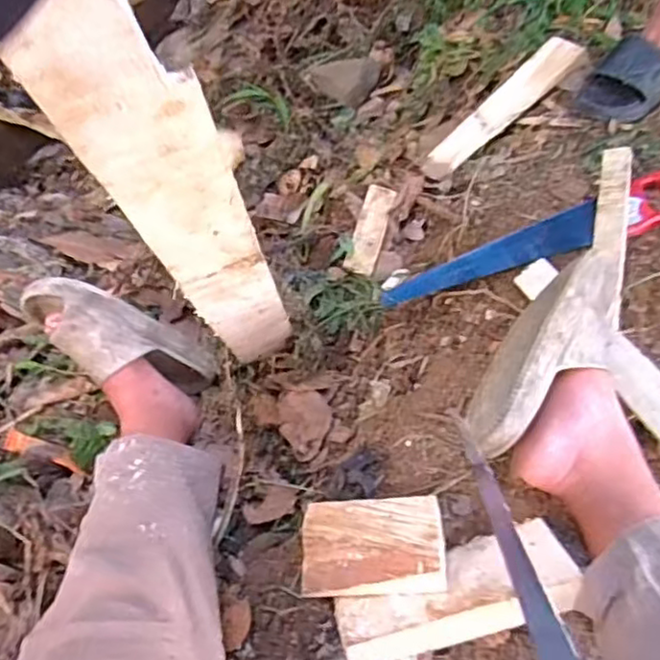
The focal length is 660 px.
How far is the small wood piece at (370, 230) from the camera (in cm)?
115.6
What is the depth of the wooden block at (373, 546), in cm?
65.7
